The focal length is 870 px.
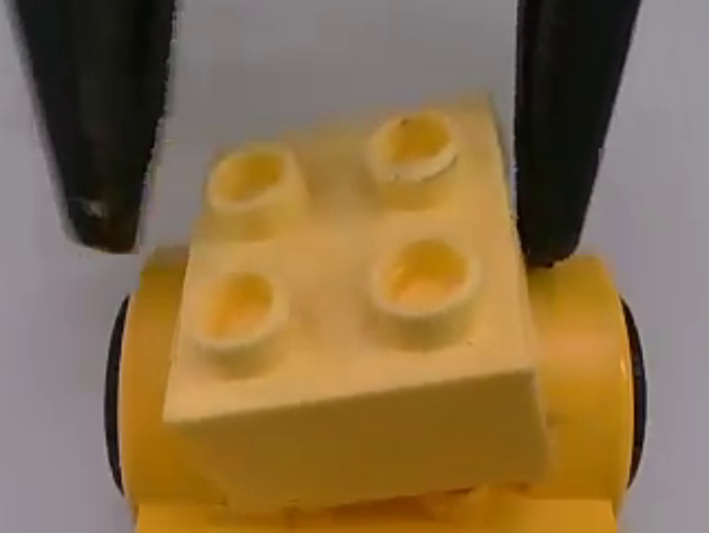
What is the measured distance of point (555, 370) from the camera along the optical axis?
0.093m

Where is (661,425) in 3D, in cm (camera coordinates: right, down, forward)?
(4.4, 2.3, 12.1)

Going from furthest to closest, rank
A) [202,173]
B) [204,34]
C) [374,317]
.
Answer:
[204,34], [202,173], [374,317]

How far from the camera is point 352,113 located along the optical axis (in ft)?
0.550

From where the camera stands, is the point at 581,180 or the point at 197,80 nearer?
the point at 581,180

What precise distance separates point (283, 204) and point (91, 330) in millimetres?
59

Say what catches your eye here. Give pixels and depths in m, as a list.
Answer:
- pale yellow brick (385, 430): 0.076 m

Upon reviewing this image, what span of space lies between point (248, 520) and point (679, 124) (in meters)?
0.119

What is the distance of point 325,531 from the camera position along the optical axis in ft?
0.297

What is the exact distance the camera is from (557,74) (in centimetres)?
8.3

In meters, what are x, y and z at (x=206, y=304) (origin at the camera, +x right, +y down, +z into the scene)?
(-0.013, 0.003, 0.079)

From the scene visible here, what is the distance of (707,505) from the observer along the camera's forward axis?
0.113m

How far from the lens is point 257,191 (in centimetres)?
9.0

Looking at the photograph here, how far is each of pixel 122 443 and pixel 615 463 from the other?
0.054 m

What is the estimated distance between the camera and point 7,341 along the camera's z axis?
0.130 metres

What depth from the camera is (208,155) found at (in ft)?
0.522

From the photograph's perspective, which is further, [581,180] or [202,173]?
[202,173]

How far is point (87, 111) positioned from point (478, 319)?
0.144 ft
